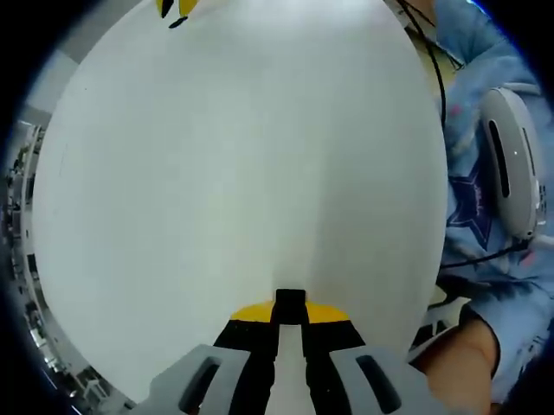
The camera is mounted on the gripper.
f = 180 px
Depth estimate for the spot at pixel column 251, row 248, please. (Unit: mm) Number only.
Answer: 123
depth of the spot at pixel column 366, row 130
(Unit: mm) Number only.
Answer: 121
For this image, determine the depth of the spot at pixel column 325, row 222. (Unit: mm) Number only.
Answer: 123
Give me the range from the camera to the spot at pixel column 134, row 212. (Unit: mm) Number only.
Answer: 122
Give me the depth of the spot at pixel column 164, row 113. (Unit: mm) Number only.
Answer: 120
please estimate depth for the spot at pixel column 177, row 191
(Unit: mm) Number only.
Answer: 122
Is the spot at pixel column 357, row 238 more than 200 millimeters from where the picture was taken?
Answer: No.
